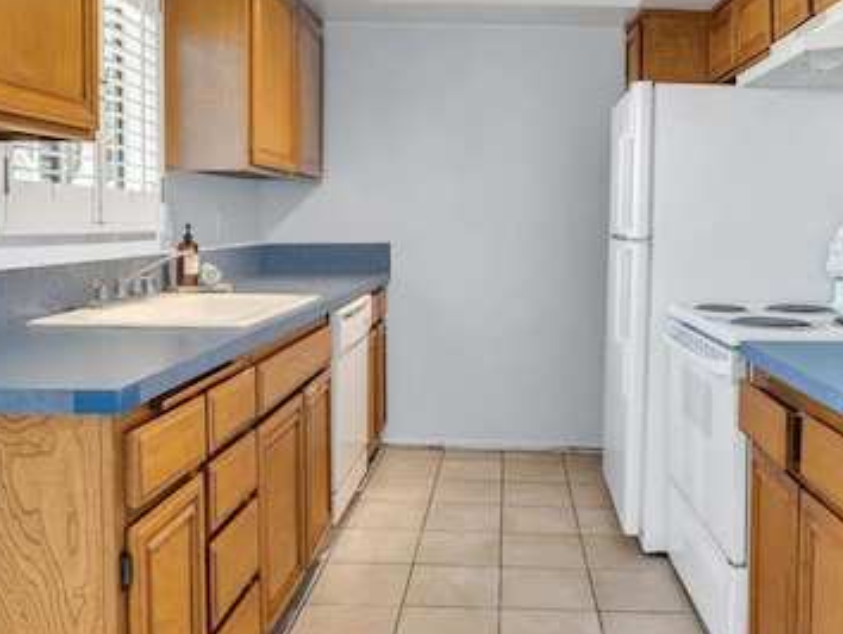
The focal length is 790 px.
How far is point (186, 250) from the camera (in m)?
2.82
